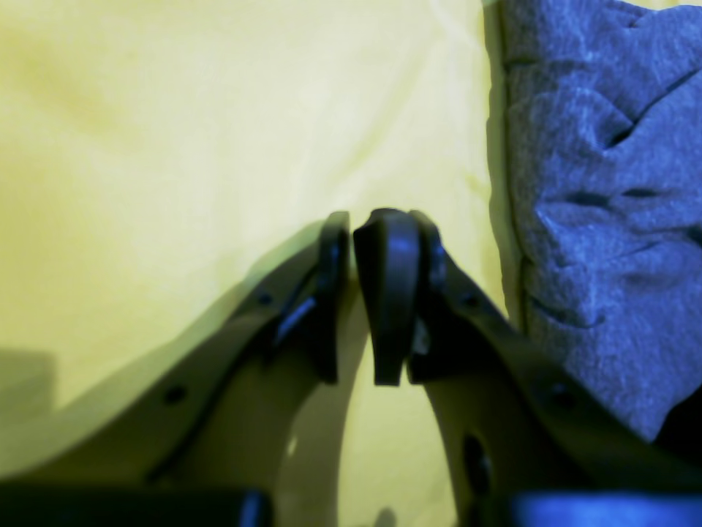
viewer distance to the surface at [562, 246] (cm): 15.5
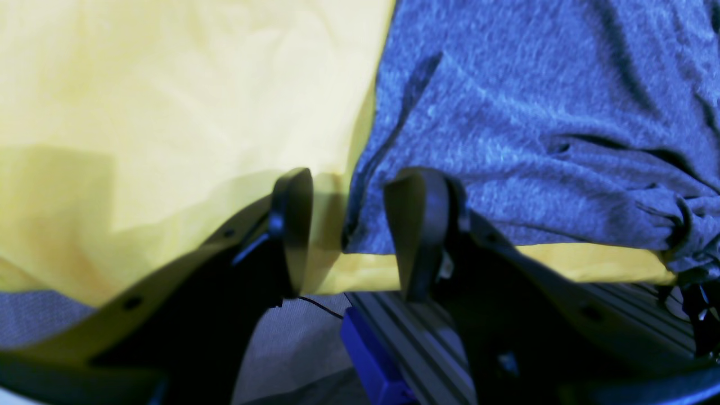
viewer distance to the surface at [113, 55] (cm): 10.9
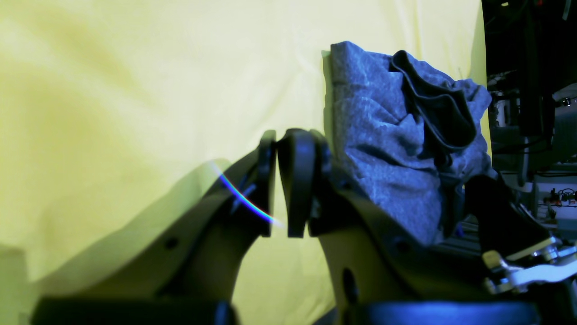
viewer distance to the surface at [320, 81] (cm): 20.5
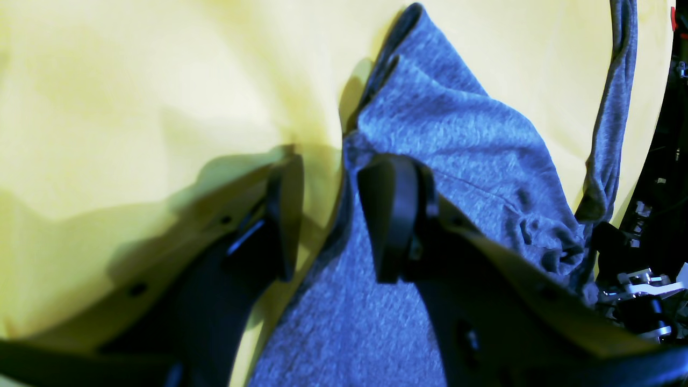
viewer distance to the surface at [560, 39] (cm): 22.6
